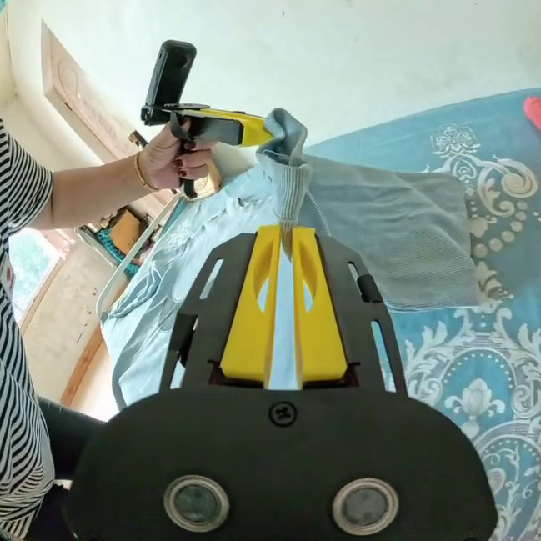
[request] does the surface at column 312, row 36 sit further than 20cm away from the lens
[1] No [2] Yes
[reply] 2
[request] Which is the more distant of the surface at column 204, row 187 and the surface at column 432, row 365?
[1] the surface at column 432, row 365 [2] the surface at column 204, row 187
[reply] 2
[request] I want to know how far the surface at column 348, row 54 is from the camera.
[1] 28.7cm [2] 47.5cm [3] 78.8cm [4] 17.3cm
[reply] 2
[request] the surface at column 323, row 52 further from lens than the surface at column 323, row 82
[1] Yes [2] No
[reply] 2
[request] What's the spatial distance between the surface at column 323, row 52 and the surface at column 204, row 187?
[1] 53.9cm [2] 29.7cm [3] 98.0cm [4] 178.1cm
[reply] 3
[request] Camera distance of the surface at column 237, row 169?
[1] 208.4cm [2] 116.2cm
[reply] 2
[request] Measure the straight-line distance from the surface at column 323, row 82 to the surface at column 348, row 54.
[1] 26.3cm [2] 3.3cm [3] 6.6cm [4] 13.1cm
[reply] 4
